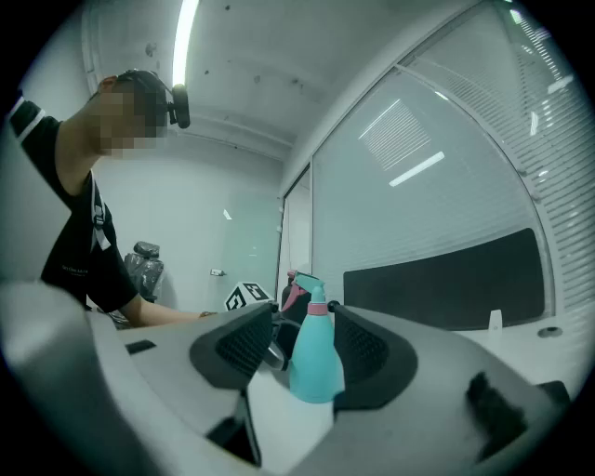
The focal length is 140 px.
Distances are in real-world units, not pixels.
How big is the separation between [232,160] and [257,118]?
91.1cm

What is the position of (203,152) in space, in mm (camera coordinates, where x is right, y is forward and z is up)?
(-1735, 1993, 1506)

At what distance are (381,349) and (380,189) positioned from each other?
0.802 metres

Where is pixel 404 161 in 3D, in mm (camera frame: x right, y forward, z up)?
(520, 552, 377)

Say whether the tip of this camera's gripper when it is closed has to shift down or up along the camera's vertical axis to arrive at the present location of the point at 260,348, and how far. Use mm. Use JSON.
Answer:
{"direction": "down", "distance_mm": 33}

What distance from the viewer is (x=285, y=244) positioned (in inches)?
80.18

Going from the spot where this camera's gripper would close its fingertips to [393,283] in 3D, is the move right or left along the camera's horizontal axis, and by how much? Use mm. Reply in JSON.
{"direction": "right", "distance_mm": 377}

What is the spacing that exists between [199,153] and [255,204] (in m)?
1.436

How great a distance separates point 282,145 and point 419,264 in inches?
117.41

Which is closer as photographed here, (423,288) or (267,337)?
(267,337)

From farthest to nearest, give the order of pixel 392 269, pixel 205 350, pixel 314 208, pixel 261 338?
pixel 314 208
pixel 392 269
pixel 261 338
pixel 205 350

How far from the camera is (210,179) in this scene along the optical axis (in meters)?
1.952

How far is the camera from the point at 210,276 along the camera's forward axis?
1.635 metres

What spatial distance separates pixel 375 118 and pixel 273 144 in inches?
89.39

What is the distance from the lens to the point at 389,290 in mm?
491

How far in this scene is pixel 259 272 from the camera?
6.269ft

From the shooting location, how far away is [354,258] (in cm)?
75.2

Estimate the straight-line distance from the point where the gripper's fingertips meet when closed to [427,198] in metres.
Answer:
0.667

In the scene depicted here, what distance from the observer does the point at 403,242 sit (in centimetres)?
53.0

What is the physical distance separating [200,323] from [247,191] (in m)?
2.402

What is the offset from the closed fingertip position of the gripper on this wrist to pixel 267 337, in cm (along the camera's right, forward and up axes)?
(-2.0, -0.8, -3.0)

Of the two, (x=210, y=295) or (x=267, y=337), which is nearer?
(x=267, y=337)

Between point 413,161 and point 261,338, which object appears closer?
point 261,338

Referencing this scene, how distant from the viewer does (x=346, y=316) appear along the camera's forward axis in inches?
3.48

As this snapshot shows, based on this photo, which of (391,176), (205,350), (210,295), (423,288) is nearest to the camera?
(205,350)

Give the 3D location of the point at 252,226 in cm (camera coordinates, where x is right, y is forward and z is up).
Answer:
(-72.4, 205.9, 16.2)

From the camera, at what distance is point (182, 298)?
55.39 inches
